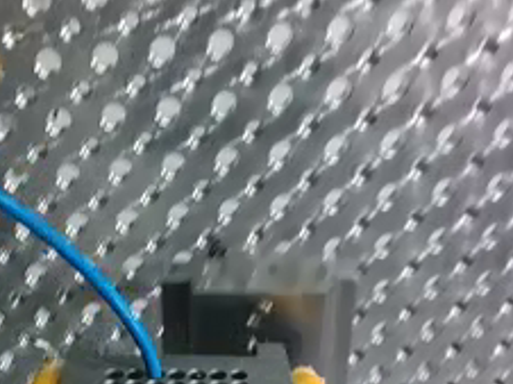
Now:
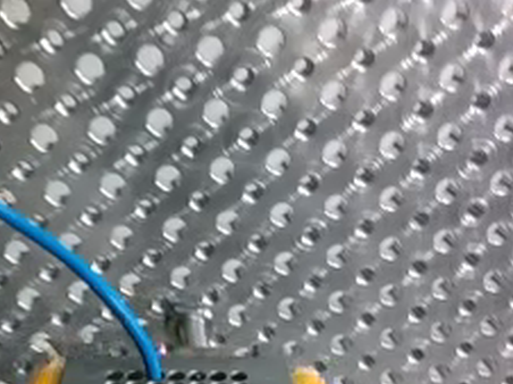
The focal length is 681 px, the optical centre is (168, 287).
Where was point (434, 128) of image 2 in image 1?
[496, 67]
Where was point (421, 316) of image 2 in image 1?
[468, 266]
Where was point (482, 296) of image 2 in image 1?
out of view
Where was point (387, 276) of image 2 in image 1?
[436, 221]
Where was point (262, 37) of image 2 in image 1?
out of view
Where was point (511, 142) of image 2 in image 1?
out of view
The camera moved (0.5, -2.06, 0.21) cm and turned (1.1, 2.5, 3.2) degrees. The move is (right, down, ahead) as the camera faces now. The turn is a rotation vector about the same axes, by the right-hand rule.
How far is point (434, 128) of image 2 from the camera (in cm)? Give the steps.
Match in image 1: (496, 67)
Lens distortion: small
Corrected for the turn = (496, 67) rotated by (-1.1, -2.5, -3.2) degrees = (446, 69)
Shift in y = 69 - 128 = -59 px
Pixels from centre = 69 - 287 = -218 px
Depth = (focal length * move down - pixels from centre * move ahead) / shift = (681 * (-2.06) - (-218) * 0.21) / (-59) = (-1402.86 - (-45.78)) / (-59) = -1357.08 / (-59) = 23.0 cm
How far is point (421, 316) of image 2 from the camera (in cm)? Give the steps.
Match in image 1: (468, 266)
Lens distortion: small
Corrected for the turn = (468, 266) rotated by (-1.1, -2.5, -3.2) degrees = (432, 264)
Shift in y = 264 - 316 = -52 px
Pixels from centre = 264 - 287 = -23 px
Depth = (focal length * move down - pixels from centre * move ahead) / shift = (681 * (-2.06) - (-23) * 0.21) / (-52) = (-1402.86 - (-4.83)) / (-52) = -1398.03 / (-52) = 26.9 cm
